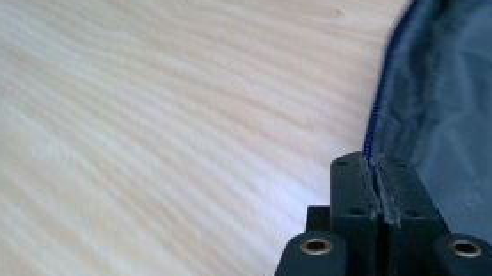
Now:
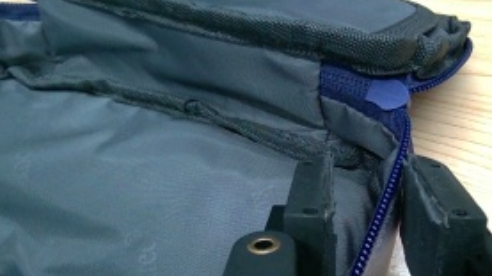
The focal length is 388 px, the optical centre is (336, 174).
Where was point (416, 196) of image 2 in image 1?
on the gripper
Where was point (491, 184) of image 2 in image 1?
out of view
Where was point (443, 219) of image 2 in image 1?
on the gripper
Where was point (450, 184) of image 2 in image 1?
on the gripper
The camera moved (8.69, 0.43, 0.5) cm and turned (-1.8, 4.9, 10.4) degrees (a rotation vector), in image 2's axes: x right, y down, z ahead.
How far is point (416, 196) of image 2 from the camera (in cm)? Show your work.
Same point in image 1: it moves with the camera, so can't triangulate
Depth: about 8.4 cm
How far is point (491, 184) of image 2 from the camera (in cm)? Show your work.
Same point in image 1: out of view, so can't triangulate
Depth: about 14.4 cm
